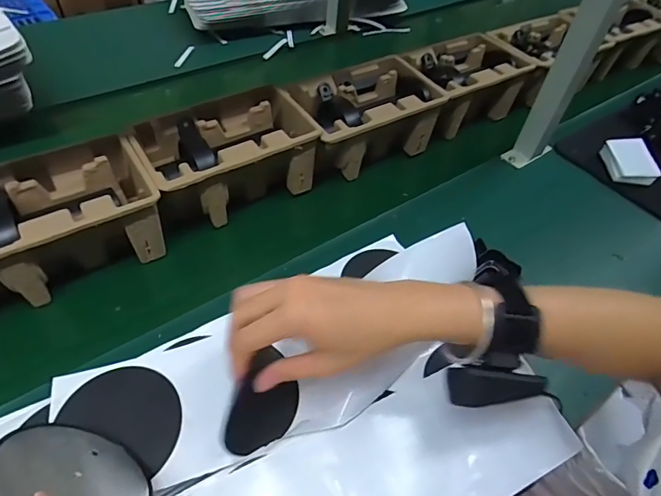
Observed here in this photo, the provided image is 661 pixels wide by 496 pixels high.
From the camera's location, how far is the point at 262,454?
0.34 meters

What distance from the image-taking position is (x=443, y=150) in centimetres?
79.8

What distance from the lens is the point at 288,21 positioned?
3.315 feet

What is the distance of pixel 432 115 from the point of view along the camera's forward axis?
70.2 cm

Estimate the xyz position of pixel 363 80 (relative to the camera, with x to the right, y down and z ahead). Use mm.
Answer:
(53, -269, 714)

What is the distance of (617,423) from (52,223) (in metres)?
0.80

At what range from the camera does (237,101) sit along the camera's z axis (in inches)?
25.37

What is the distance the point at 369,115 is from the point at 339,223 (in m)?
0.17

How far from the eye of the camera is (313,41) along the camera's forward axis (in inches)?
40.04

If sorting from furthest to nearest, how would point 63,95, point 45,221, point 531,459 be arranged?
point 63,95 > point 45,221 > point 531,459

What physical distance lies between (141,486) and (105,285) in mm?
322

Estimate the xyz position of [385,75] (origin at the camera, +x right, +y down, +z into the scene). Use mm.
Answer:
(88, -277, 714)

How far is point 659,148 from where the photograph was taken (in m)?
0.79

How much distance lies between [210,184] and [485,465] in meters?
0.42

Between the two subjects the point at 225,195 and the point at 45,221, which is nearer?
the point at 45,221

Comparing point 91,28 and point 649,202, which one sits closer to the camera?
point 649,202

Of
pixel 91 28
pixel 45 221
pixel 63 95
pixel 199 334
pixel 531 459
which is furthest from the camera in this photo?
pixel 91 28

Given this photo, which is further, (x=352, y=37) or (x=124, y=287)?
(x=352, y=37)

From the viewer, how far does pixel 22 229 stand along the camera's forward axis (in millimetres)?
456

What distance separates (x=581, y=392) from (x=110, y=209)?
0.56 meters

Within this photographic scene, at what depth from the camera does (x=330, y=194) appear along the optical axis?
70.2cm

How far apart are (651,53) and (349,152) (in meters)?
0.87

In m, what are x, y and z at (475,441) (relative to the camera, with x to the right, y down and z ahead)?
(0.119, 0.159, 0.365)
